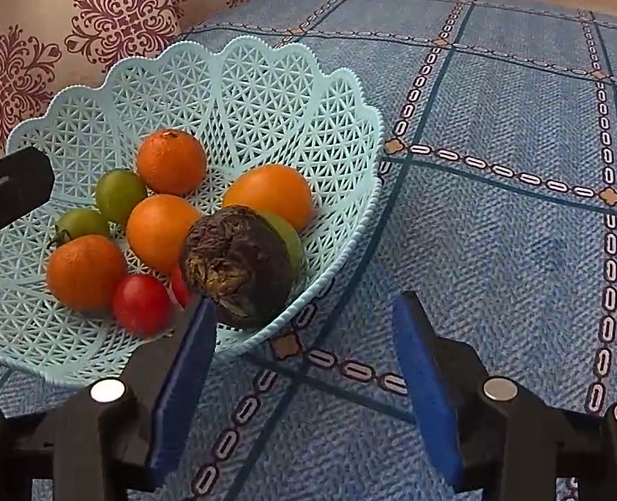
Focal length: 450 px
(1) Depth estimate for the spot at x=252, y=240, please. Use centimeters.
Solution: 15.7 centimeters
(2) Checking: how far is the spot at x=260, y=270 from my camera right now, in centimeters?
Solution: 15.5 centimeters
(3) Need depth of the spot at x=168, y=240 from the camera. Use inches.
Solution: 7.6 inches
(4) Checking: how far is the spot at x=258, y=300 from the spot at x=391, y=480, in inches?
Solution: 3.2 inches
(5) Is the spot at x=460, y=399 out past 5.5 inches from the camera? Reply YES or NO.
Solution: NO
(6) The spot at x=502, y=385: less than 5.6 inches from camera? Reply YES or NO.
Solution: YES
